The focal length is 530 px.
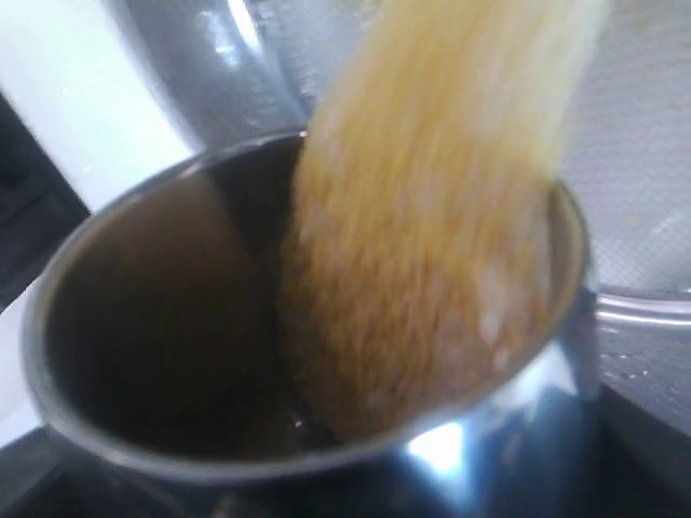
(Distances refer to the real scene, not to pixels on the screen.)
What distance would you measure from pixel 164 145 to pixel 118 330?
0.818 feet

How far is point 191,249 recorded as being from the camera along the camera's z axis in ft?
0.387

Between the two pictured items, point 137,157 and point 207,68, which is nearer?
point 207,68

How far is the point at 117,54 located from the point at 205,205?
20.9 centimetres

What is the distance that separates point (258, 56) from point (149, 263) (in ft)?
0.335

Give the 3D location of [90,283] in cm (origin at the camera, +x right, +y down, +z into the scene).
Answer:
(-4.8, 0.9, 10.1)

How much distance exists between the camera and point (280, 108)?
19.4cm

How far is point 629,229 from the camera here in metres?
0.158

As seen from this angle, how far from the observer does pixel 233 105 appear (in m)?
0.186

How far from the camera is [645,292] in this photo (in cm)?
16.3

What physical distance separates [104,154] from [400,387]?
38.5 centimetres

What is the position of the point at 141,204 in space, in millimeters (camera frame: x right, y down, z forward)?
(-42, -6, 110)

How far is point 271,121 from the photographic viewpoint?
7.60 inches

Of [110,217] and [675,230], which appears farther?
[675,230]

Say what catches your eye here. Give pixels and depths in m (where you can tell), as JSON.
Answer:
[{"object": "tilted cup", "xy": [96, 260], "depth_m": 0.102}, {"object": "sieve mesh", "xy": [636, 163]}]

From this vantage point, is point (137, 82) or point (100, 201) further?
point (100, 201)

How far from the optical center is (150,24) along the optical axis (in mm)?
165

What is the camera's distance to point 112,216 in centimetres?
10.6
